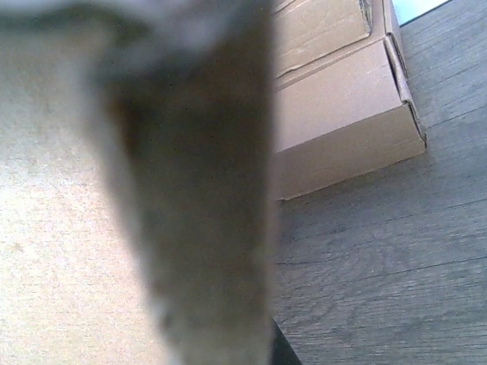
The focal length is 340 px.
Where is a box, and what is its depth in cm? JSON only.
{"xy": [347, 124], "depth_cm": 24.6}
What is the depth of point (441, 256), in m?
0.205
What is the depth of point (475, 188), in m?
0.217
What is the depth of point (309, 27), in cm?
30.6
